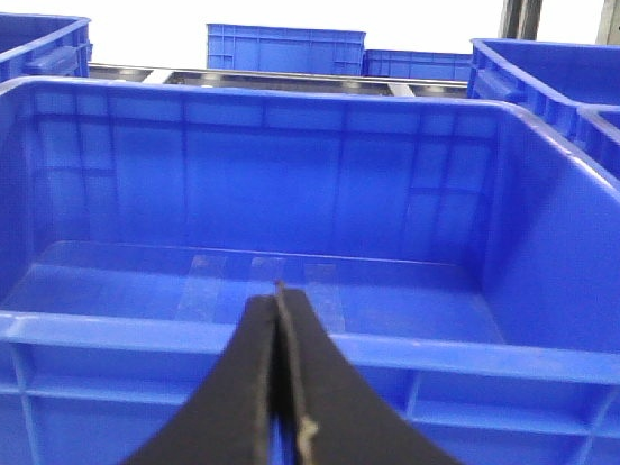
1. Is the blue bin seen at (91,251) positioned to the left or right of the gripper in this frame?
left
2. How much further along its pointing direction must the tool tip go to reach the level of the blue bin seen at (91,251)?
365 millimetres
